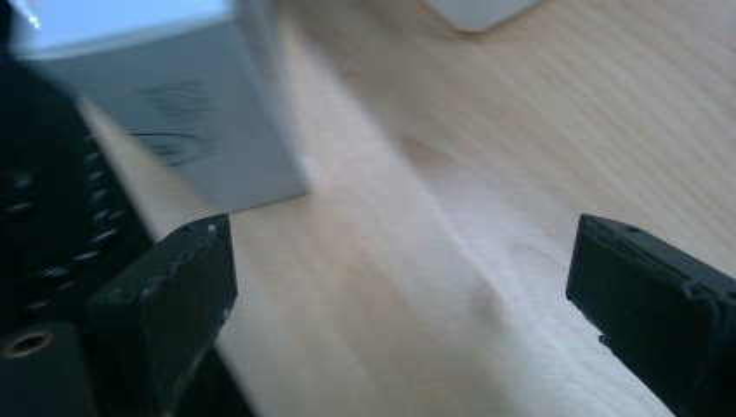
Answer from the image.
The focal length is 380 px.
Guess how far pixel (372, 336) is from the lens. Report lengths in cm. ~13.1 centimeters
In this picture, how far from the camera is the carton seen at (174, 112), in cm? ~8.7 centimeters
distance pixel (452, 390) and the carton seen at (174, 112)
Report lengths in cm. ~11.6 centimeters
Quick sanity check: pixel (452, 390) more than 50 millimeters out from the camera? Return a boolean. True
